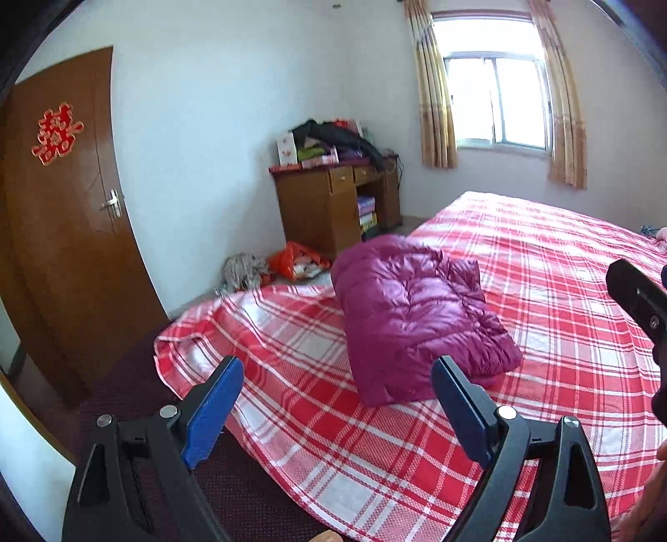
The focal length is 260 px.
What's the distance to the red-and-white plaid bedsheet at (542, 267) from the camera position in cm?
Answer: 50
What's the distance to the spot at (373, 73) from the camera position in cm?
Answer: 194
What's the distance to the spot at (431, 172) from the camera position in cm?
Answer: 219
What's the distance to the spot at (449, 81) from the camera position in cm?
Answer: 165
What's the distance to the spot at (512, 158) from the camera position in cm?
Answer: 164
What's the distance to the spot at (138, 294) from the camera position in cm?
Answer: 115
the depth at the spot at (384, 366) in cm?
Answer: 26
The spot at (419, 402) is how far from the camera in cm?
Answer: 27
